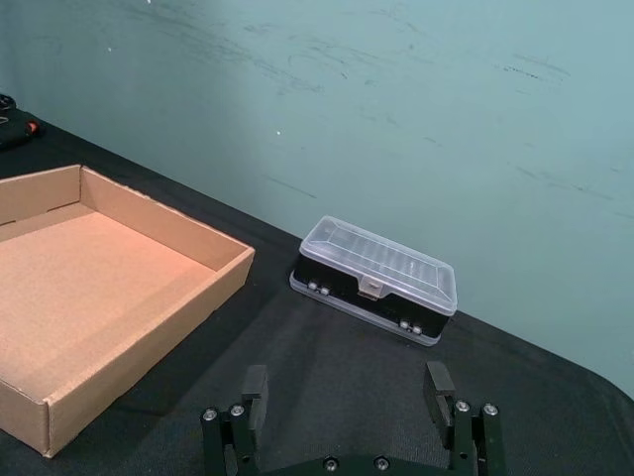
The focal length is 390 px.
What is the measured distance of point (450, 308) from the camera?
35.4 centimetres

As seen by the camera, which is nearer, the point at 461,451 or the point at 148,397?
the point at 461,451

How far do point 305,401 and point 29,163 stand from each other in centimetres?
40.5

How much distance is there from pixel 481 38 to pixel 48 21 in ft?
2.864

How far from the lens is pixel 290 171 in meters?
0.748

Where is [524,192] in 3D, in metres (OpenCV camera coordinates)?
(0.332, -0.073, 0.617)

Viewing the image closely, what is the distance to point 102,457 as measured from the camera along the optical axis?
20.0 centimetres

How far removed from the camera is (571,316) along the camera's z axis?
2.153 feet

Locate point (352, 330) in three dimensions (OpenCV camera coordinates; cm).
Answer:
(3.3, 8.4, 35.6)

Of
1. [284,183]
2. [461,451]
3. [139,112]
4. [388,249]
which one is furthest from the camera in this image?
[139,112]

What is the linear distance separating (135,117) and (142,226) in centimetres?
56.2

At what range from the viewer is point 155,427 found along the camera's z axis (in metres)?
0.222

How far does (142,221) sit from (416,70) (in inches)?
18.68

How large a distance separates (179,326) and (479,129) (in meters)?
0.542

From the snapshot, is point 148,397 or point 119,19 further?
point 119,19

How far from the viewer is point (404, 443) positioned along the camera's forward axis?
26.7cm

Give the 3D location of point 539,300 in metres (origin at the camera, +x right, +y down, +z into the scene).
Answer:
(0.384, 0.107, 0.666)

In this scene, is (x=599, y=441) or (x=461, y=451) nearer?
(x=461, y=451)

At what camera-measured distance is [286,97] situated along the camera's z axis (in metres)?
0.701

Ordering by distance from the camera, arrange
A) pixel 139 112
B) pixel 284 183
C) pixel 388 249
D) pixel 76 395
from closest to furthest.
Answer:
pixel 76 395
pixel 388 249
pixel 284 183
pixel 139 112

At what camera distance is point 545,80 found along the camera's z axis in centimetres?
55.8

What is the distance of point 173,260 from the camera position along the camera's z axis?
0.361 metres

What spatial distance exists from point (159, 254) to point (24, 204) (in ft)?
0.399
